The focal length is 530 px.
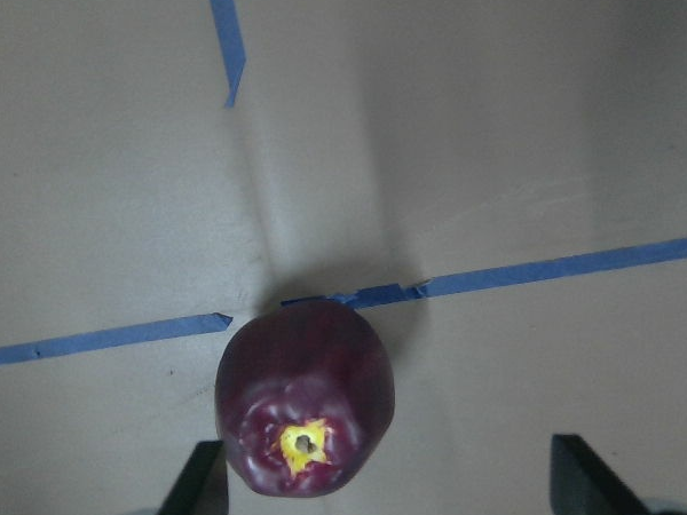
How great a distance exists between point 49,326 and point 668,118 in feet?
1.011

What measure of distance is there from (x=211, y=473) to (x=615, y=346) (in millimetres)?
210

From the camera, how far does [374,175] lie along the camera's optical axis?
0.789 feet

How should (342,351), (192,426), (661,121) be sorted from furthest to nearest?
(192,426) → (661,121) → (342,351)

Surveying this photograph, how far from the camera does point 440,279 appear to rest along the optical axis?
254 millimetres

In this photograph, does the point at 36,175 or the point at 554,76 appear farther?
the point at 36,175

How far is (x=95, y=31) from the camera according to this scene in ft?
0.752

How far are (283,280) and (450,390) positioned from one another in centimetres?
10.2

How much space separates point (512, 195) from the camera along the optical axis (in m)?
0.240

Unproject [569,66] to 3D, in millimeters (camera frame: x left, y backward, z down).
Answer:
(-95, -223, -80)

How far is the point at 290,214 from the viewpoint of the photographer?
0.248m

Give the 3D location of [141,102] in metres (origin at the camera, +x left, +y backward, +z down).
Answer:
(0.090, -0.237, -0.069)

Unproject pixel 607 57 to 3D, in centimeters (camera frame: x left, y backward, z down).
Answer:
(-11.0, -22.1, -8.3)

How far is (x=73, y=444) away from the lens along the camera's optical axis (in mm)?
295

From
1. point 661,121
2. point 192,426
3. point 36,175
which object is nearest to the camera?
point 661,121

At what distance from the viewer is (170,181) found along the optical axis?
0.809 ft

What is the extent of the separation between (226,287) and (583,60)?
0.189 metres

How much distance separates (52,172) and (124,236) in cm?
4.3

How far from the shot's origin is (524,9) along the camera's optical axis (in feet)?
0.713

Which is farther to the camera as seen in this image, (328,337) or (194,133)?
(194,133)

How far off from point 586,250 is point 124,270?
22.0 centimetres

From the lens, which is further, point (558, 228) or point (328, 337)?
point (558, 228)

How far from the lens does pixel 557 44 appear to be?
0.723 feet
